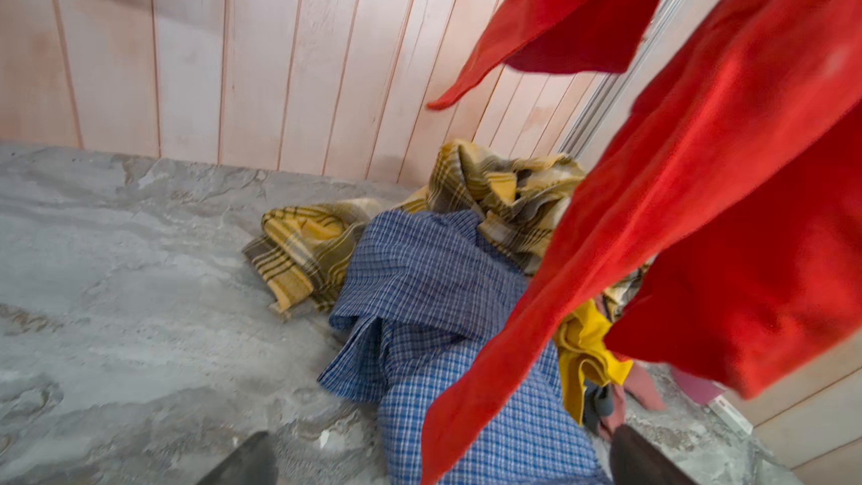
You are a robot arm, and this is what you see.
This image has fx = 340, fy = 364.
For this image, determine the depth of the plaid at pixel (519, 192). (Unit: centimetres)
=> 41.0
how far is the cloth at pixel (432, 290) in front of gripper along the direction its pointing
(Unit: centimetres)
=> 19.7
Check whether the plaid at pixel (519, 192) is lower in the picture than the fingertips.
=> no
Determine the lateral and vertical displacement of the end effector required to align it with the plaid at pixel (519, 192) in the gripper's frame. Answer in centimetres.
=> right by 9.9 and down by 3.5
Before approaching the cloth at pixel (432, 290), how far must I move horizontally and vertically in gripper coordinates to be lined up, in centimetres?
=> left by 0.5 and down by 7.8
